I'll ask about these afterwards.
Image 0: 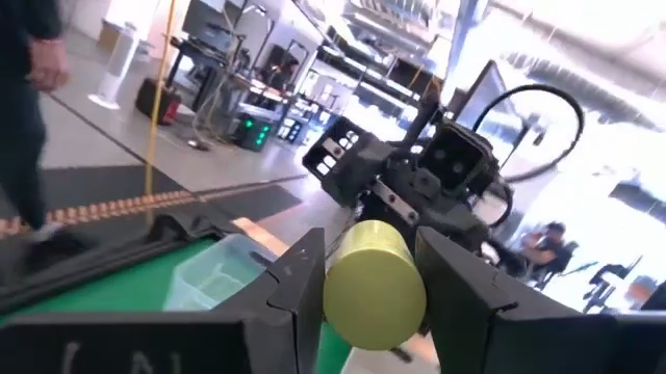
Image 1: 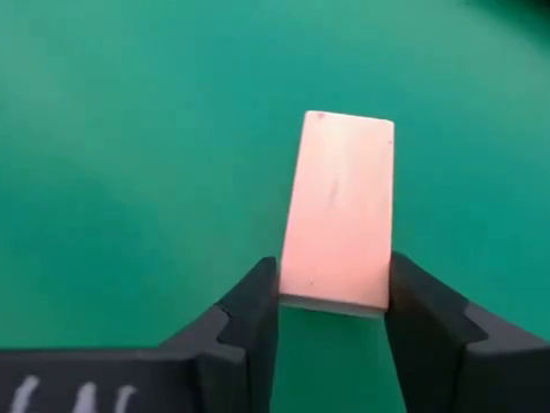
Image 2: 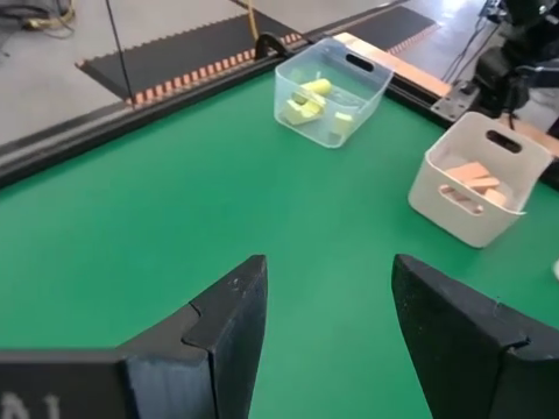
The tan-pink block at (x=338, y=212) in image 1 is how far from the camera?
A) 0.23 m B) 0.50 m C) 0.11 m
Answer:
C) 0.11 m
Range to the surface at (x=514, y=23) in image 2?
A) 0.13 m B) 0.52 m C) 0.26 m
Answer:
B) 0.52 m
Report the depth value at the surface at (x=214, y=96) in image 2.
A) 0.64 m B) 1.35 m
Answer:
A) 0.64 m
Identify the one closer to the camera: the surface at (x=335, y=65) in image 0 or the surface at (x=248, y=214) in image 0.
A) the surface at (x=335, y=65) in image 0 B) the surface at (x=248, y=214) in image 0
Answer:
B) the surface at (x=248, y=214) in image 0
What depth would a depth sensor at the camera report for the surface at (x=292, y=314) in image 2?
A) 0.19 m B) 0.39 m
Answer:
B) 0.39 m
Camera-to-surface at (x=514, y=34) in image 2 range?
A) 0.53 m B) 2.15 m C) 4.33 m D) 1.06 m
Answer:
A) 0.53 m
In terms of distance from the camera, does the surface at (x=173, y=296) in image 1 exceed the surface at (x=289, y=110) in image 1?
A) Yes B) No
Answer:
B) No
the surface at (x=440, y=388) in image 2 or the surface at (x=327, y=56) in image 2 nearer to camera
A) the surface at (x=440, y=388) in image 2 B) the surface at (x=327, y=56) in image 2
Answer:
A) the surface at (x=440, y=388) in image 2
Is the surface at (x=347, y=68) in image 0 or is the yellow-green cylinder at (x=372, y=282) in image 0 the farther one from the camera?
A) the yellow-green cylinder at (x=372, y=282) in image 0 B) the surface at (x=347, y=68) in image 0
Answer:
B) the surface at (x=347, y=68) in image 0
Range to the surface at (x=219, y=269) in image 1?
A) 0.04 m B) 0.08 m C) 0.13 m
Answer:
C) 0.13 m
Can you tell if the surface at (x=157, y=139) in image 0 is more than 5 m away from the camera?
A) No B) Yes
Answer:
A) No
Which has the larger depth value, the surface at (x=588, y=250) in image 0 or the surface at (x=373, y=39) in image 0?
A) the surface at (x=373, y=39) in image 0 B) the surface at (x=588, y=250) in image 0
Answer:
A) the surface at (x=373, y=39) in image 0
